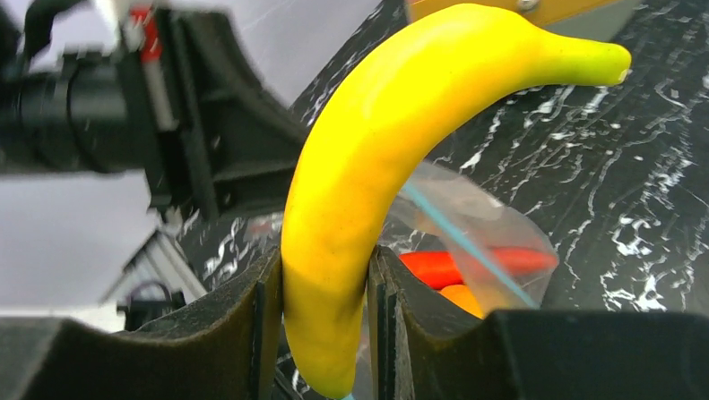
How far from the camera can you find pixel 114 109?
177 millimetres

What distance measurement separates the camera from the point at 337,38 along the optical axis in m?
0.763

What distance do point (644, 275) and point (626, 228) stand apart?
4.7cm

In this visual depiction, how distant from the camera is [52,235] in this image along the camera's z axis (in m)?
0.589

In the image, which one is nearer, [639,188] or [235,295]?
[235,295]

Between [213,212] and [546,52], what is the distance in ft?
0.516

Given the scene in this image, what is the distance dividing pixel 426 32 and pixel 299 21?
0.680 m

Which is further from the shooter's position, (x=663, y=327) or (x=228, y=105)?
(x=228, y=105)

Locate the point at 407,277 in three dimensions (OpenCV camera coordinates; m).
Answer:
(0.014, 0.021, 0.105)

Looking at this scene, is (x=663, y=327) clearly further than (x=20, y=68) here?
No

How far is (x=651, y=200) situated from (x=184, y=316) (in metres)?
0.432

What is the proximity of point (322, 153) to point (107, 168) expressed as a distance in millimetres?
141

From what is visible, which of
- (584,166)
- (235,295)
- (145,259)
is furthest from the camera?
(145,259)

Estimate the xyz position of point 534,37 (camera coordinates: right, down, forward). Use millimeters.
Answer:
(47, -43, 103)

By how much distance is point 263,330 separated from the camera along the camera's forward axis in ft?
0.320

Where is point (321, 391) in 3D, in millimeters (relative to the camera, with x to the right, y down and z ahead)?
(-13, 77, 154)

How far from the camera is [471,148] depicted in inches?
19.52

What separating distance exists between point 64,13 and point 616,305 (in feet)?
1.413

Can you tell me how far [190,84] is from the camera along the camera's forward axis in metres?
0.170

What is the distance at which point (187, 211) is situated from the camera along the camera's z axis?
0.611 feet

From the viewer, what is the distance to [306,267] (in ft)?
0.400

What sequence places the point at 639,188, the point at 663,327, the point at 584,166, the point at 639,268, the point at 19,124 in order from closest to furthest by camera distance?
the point at 663,327 < the point at 19,124 < the point at 639,268 < the point at 639,188 < the point at 584,166

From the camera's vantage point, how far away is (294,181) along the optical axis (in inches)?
4.77
